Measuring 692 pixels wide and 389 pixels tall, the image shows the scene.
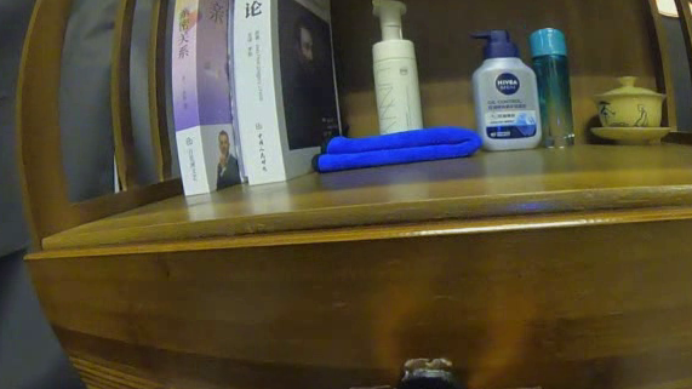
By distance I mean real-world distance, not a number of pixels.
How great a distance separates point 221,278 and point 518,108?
0.298 m

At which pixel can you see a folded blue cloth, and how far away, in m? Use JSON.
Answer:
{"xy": [399, 148], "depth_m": 0.322}

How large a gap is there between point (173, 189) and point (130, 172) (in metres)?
0.056

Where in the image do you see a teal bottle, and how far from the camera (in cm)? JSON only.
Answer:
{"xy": [552, 85], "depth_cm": 32.6}

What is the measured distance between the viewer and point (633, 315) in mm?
106

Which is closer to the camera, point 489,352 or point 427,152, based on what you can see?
point 489,352

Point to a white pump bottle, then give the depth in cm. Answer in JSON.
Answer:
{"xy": [395, 69], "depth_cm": 36.5}

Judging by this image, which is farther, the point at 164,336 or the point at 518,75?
the point at 518,75

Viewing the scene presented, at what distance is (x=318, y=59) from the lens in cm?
39.4

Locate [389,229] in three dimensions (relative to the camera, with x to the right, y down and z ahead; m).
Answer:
(0.015, 0.014, 0.138)

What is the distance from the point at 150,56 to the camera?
338mm

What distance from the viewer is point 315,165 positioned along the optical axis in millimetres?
350

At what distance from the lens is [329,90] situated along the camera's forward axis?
0.423 m

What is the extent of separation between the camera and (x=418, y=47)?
1.472 feet

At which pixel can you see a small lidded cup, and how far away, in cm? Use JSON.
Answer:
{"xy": [629, 109], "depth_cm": 30.3}

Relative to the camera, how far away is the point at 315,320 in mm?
147

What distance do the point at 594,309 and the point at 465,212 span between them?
0.061m

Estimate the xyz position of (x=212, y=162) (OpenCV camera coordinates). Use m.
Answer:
(-0.116, -0.034, 0.331)

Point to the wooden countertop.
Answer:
[623,178]

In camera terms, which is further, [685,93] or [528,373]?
[685,93]

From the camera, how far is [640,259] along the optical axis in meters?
0.104

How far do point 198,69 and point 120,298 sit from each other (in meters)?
0.221
